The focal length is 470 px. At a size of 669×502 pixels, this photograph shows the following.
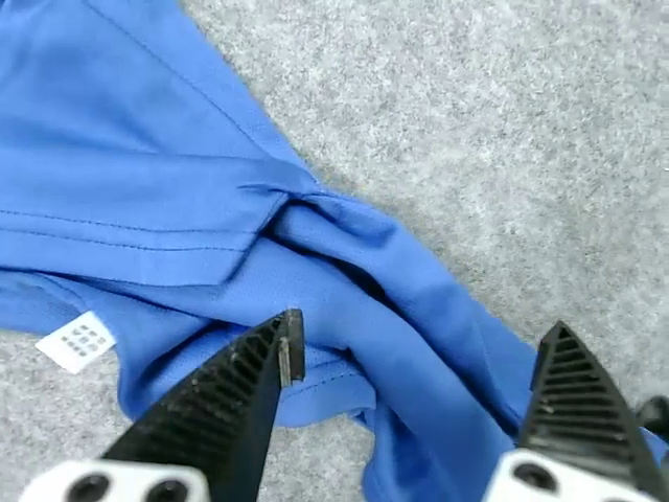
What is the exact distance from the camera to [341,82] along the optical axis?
199mm

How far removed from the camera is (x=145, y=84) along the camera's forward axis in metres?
0.197

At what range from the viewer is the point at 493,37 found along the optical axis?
0.197 m

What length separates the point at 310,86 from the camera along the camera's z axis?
19.9 centimetres

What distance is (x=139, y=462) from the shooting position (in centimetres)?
7.9

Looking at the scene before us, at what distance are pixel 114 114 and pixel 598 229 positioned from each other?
20.9 cm

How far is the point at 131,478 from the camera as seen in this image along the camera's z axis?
0.071 m

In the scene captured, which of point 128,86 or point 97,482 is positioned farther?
point 128,86

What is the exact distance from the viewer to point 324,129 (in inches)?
7.88

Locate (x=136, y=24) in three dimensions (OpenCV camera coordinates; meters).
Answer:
(-0.077, -0.091, 0.197)

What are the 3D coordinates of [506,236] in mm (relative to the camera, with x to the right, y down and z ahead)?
(78, -4, 203)

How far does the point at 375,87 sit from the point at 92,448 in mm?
196

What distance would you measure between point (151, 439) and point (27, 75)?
17.8 centimetres

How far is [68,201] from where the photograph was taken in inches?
7.55

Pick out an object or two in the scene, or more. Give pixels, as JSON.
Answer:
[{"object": "crumpled blue knit shirt", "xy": [158, 157]}]

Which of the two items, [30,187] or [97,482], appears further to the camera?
[30,187]

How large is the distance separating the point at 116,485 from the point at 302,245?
0.122 m
